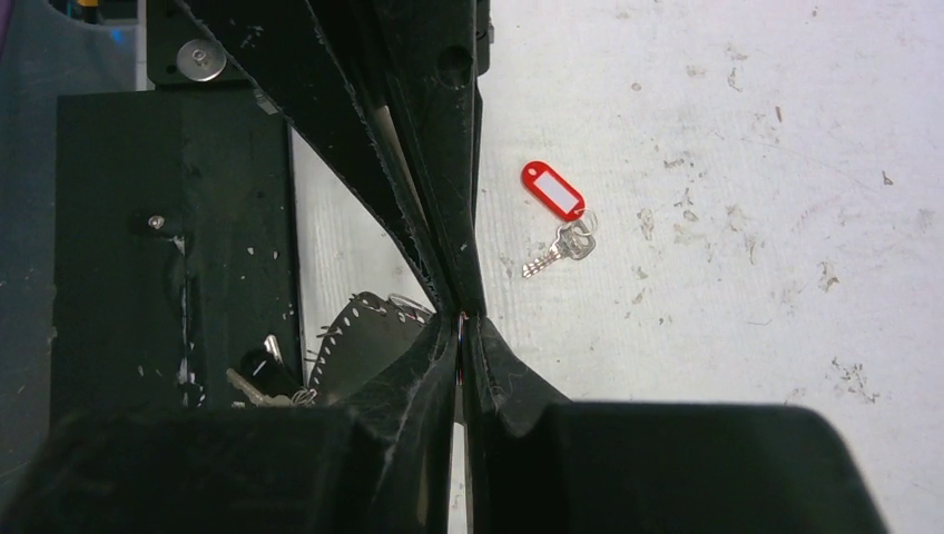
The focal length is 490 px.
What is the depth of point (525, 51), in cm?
33.9
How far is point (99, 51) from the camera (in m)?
0.31
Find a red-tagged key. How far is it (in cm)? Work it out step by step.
Pixel: (546, 184)
Endpoints: (525, 165), (580, 215)
Apparent span = sqrt((580 - 525)^2 + (215 - 165)^2) = 74 px
Actual span ≈ 4.9 cm
Distance = focal length * actual span / apparent span = 490 * 4.9 / 74 = 32.4 cm
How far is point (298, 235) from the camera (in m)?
0.30
